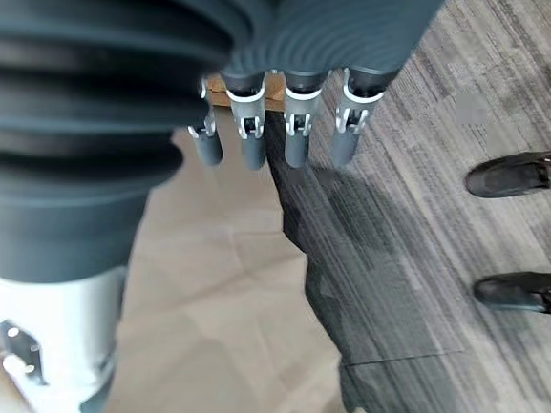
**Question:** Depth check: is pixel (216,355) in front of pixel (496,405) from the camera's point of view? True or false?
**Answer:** true

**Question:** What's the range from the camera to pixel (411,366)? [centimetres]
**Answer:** approx. 68.4 cm

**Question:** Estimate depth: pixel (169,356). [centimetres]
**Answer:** approx. 34.9 cm

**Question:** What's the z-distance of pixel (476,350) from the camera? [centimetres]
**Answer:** approx. 62.7 cm

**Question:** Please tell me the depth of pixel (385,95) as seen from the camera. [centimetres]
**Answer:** approx. 64.5 cm

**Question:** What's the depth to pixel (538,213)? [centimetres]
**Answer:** approx. 56.8 cm

